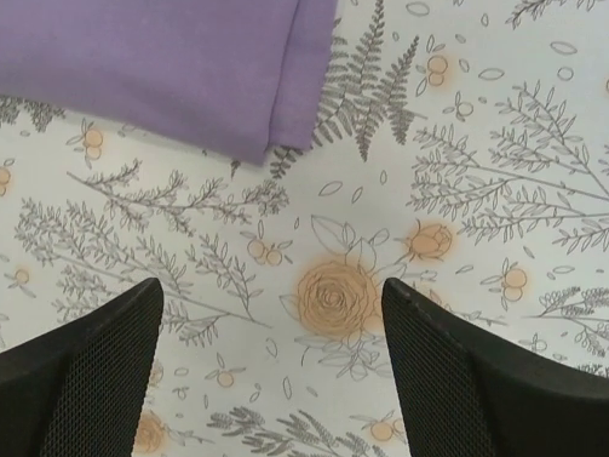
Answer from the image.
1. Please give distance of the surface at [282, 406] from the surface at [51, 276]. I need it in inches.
about 5.9 inches
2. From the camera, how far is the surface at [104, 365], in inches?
about 3.9 inches
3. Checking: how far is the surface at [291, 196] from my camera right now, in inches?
about 9.5 inches
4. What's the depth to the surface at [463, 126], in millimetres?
about 229 millimetres
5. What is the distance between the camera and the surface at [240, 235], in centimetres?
about 24.8 centimetres
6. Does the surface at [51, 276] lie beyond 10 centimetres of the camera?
yes
